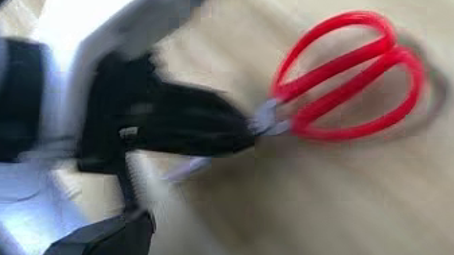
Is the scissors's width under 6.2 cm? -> nope
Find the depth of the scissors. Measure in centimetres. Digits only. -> 31.6
